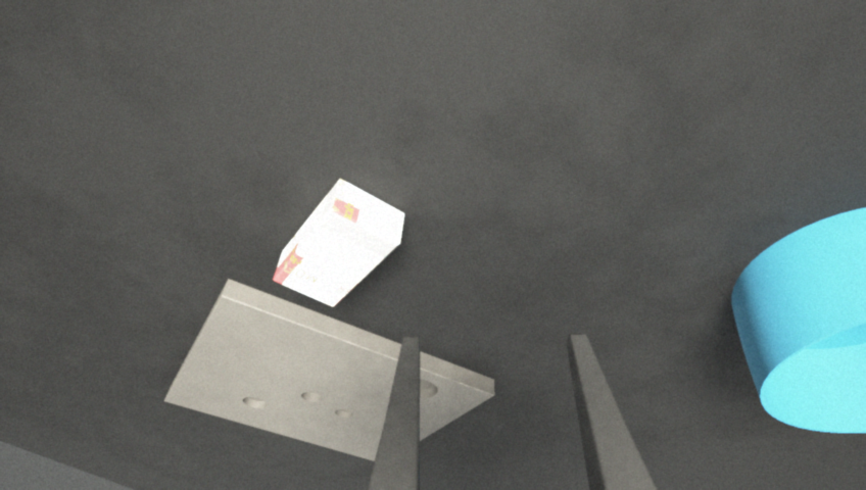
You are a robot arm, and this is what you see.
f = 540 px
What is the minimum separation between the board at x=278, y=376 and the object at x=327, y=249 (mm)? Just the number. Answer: 32
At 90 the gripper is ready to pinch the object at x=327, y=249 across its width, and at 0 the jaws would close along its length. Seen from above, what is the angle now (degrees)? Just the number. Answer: 54
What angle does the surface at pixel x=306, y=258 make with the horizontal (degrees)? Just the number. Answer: 0
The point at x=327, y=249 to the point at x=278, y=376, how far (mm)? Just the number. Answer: 120
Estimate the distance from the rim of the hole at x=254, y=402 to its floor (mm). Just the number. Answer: 4
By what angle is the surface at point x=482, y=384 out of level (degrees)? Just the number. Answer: 89
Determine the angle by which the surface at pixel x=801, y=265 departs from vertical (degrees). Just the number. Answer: 4
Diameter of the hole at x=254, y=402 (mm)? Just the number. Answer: 14
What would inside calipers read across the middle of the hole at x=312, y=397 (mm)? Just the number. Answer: 12
